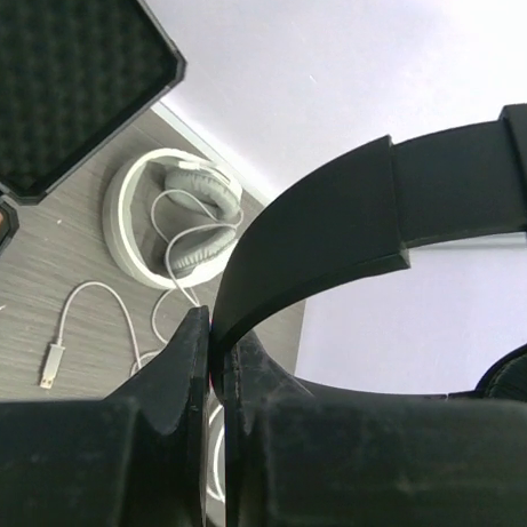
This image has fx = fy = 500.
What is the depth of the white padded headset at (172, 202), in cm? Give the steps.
Physical size ≈ 18.0 cm
Edges: (172, 149), (172, 288)
Size in pixels = 288 - 149 = 139 px
Depth = focal length * physical size / size in pixels = 500 * 18.0 / 139 = 64.7 cm
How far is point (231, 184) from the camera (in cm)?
67.8
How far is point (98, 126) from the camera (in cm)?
47.9
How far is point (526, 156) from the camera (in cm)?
7.3
